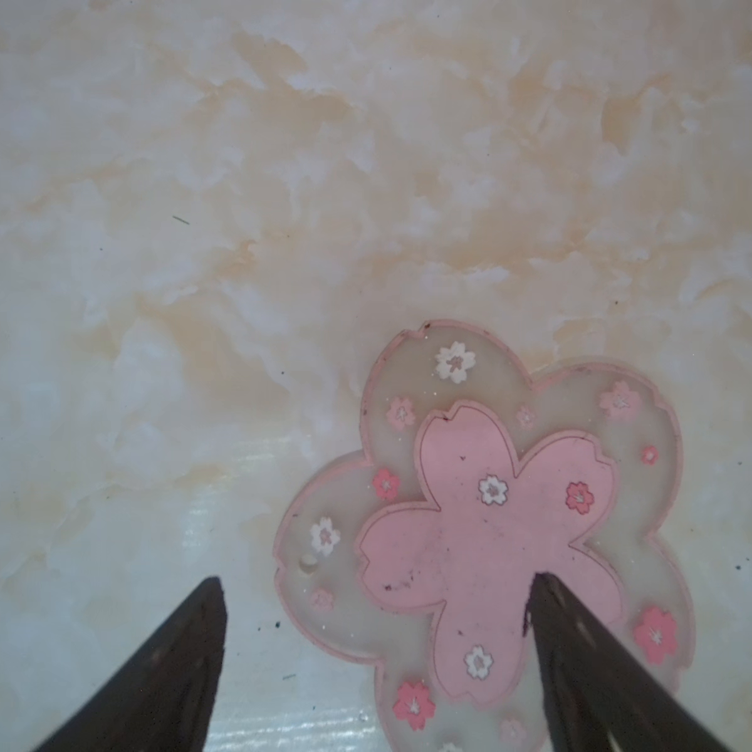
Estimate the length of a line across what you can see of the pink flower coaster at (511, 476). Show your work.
Physical span ≈ 14.2 cm
Opposite edges: (274, 550), (659, 523)
Apparent span = sqrt((659 - 274)^2 + (550 - 523)^2) = 386 px
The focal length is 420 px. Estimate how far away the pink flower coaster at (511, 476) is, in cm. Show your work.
Distance from the camera = focal length * physical span / apparent span = 420 * 14.2 / 386 = 15.5 cm
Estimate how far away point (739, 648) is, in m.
0.156
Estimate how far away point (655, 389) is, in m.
0.159
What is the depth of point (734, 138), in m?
0.166
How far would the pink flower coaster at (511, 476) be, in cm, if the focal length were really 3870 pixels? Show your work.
Distance from the camera = focal length * physical span / apparent span = 3870 * 14.2 / 386 = 142.4 cm
